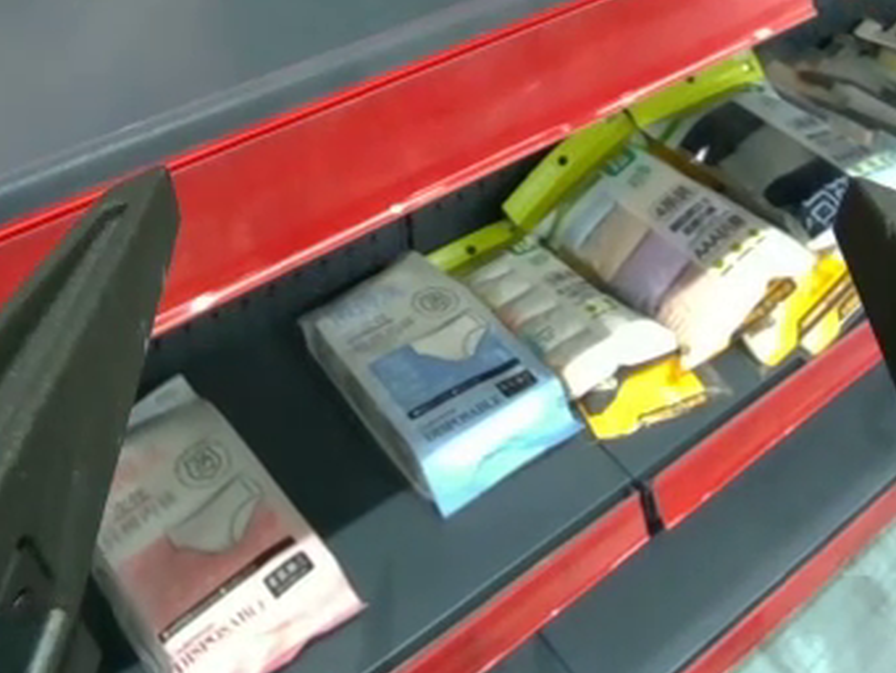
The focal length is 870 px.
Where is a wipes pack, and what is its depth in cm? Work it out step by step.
Location: (453, 390)
Edges: (371, 427), (502, 327)
Apparent size = √((502 - 371)² + (427 - 327)²) = 165 px
True size ≈ 12.7 cm
Depth = focal length × true size / apparent size = 870 × 12.7 / 165 = 67.0 cm
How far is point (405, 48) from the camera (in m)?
0.254
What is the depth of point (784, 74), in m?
0.909
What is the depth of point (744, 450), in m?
0.678
